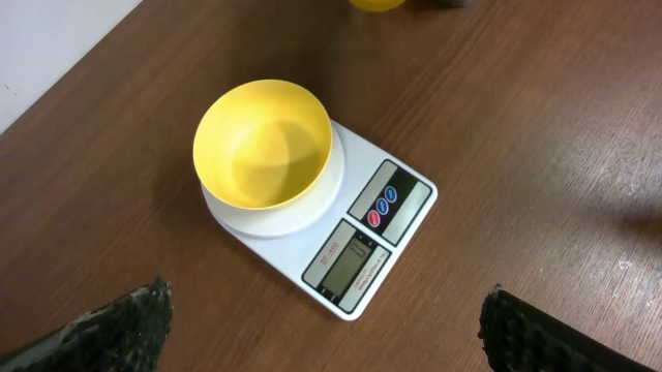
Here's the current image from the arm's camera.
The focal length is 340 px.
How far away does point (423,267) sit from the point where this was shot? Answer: ~0.316 metres
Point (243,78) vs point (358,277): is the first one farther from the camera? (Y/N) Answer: Y
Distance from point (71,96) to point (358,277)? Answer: ~0.428 metres
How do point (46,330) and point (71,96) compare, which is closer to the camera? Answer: point (46,330)
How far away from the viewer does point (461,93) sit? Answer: ~0.371 metres
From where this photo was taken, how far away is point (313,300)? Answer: ~0.317 metres
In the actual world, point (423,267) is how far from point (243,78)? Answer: ~0.299 metres
